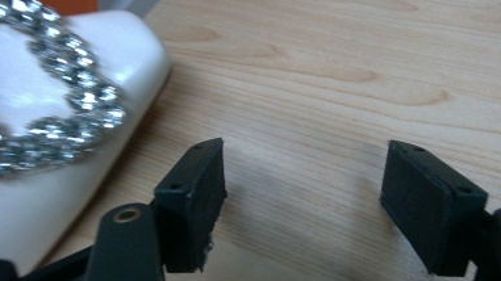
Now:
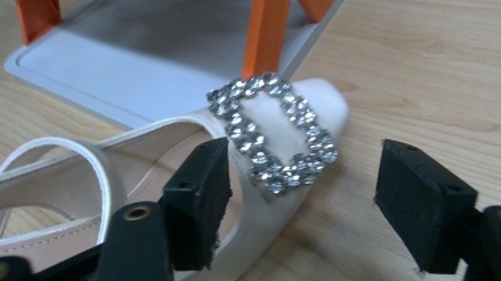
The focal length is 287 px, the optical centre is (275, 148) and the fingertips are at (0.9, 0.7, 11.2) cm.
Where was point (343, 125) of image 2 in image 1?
[157, 75]
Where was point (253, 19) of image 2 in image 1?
out of view
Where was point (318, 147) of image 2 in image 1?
[90, 104]
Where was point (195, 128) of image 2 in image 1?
out of view
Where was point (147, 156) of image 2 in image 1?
out of view
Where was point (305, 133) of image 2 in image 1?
[71, 84]
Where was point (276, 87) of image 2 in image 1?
[31, 18]
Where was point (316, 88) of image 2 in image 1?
[109, 22]
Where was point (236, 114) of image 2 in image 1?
out of view
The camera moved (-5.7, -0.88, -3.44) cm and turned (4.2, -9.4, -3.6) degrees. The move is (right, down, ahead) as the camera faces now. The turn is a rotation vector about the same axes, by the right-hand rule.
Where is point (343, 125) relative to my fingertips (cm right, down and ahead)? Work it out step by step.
Same point in image 1: (157, 75)
Lens distortion: small
Without the rotation = (157, 75) rotated by (-4.2, 9.4, 3.6) degrees = (214, 95)
Disparity in x = 214 − 343 = -129 px
Pixels from centre = 214 − 275 = -61 px
Depth = (focal length × move right − pixels from centre × move ahead) ÷ disparity = (287 × (-5.7) − (-61) × (-3.44)) ÷ (-129) = (-1635.9 − 209.84) ÷ (-129) = -1845.74 ÷ (-129) = 14.3 cm
Right of the camera = (x − centre x) × depth ÷ focal length = (343 − 275) × 14.3 ÷ 287 = 3.4 cm
Down from the camera = (y − centre y) × depth ÷ focal length = (125 − 148) × 14.3 ÷ 287 = -1.1 cm
Offset = (right, down, depth) − fingertips = (3.4, -1.1, 14.3) − (0.9, 0.7, 11.2) = (2.5, -1.8, 3.1) cm
Between the fingers? no
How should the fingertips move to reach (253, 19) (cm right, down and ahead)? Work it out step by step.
Same point in image 1: out of view, so can't triangulate
Depth by eye ≈ 15.1 cm
Right of the camera = (x − centre x) × depth ÷ focal length = (253 − 275) × 15.1 ÷ 287 = -1.2 cm
Down from the camera = (y − centre y) × depth ÷ focal length = (19 − 148) × 15.1 ÷ 287 = -6.8 cm
Offset = (right, down, depth) − fingertips = (-1.2, -6.8, 15.1) − (0.9, 0.7, 11.2) = (-2.1, -7.5, 3.9) cm
Between the fingers? no
